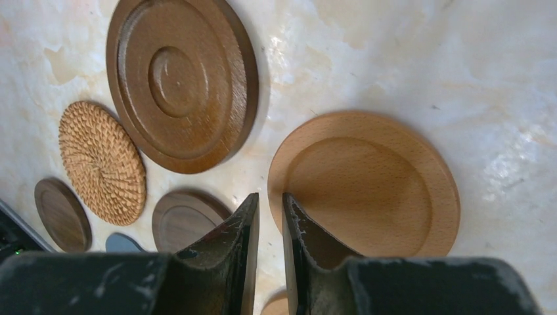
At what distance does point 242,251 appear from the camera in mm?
78

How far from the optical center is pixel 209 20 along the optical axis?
0.139 metres

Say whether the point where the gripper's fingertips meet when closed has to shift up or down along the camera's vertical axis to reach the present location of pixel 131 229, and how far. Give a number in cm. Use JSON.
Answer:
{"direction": "down", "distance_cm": 4.1}

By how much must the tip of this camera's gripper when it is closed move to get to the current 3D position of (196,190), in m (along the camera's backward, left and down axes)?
(-0.044, 0.052, 0.001)

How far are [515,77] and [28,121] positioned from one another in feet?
1.243

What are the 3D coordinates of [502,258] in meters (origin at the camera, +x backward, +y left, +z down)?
(-0.117, -0.093, 0.041)

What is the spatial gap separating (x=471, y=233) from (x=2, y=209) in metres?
0.537

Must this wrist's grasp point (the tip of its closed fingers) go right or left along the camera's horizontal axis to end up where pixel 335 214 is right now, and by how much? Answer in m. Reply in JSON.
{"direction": "right", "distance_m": 0.033}

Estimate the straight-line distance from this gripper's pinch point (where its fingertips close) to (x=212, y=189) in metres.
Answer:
0.054

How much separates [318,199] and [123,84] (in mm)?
144

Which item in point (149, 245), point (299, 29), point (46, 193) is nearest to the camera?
point (299, 29)

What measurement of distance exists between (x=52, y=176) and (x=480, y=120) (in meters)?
0.363

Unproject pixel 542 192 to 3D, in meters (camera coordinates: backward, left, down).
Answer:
(-0.104, -0.098, 0.012)

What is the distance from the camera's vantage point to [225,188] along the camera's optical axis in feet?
0.589

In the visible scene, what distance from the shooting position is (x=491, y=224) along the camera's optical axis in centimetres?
11.5

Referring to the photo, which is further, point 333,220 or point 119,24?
point 119,24

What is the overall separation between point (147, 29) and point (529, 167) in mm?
193

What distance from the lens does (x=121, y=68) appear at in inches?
7.01

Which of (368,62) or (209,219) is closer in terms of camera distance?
(368,62)

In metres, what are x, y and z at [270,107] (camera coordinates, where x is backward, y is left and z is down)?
(-0.148, 0.004, -0.027)

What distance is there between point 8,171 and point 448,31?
1.533 feet

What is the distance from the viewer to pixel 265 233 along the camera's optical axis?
0.572 feet

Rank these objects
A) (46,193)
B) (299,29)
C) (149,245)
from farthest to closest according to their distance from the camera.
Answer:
(46,193)
(149,245)
(299,29)

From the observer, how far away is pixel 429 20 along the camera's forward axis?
10.5cm

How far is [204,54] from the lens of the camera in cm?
14.7

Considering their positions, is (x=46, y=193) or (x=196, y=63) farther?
(x=46, y=193)

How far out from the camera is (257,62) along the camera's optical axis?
0.143 m
